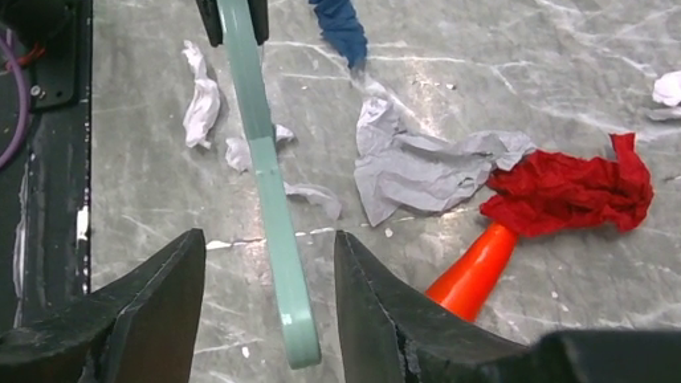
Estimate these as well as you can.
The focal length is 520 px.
[request] Do you know how far the fingertips are from the grey scrap seen at [428, 164] (centimetres)?
[reply] 26.8cm
[request] How should I move, left or right, to get my gripper in line with the red scrap seen at [574, 191]?
[reply] Right
